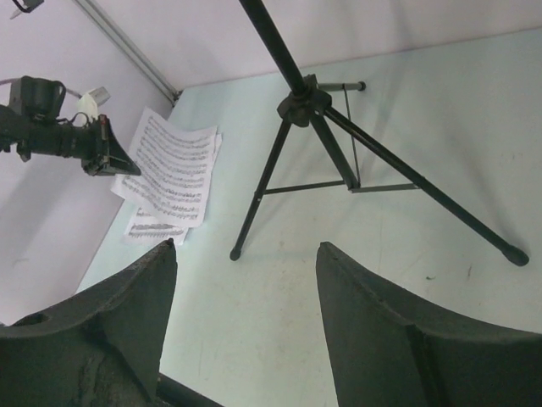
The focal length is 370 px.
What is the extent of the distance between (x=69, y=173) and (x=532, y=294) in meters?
0.936

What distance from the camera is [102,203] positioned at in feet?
3.146

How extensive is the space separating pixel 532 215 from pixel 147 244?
2.256 ft

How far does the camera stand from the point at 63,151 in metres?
0.596

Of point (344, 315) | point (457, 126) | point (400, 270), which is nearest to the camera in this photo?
point (344, 315)

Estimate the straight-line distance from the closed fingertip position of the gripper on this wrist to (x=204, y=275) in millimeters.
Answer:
553

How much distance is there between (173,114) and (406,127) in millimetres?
653

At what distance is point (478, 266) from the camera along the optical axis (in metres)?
0.479

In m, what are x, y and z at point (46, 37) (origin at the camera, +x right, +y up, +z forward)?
(-0.520, 0.383, 0.807)

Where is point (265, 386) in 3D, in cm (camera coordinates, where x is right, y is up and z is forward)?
(-0.9, -26.3, 52.5)

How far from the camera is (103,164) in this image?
634 millimetres

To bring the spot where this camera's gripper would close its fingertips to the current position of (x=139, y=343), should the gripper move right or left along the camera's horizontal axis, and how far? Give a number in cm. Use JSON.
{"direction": "left", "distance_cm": 2.5}

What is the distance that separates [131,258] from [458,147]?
0.673 metres

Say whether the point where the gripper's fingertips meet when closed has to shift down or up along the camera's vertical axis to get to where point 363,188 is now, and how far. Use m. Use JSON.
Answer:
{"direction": "up", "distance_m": 0.041}

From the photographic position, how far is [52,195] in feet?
2.782

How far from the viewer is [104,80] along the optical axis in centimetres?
93.6

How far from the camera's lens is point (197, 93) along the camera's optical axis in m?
1.013

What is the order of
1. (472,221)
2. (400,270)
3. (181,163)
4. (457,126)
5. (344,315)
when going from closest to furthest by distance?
(344,315) < (472,221) < (400,270) < (457,126) < (181,163)

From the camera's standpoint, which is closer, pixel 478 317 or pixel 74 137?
pixel 478 317

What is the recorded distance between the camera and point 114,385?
77 millimetres

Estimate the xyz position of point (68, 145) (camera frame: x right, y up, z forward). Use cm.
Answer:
(-34.5, 9.9, 59.7)

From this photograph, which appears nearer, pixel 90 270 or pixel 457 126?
pixel 457 126

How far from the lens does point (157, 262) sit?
114 millimetres

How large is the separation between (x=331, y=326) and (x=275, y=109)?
74.4 cm

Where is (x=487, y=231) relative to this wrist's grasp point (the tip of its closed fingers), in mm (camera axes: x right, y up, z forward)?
(267, -17, 297)

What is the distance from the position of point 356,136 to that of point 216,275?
36.8 cm

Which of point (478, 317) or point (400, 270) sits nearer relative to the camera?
point (478, 317)
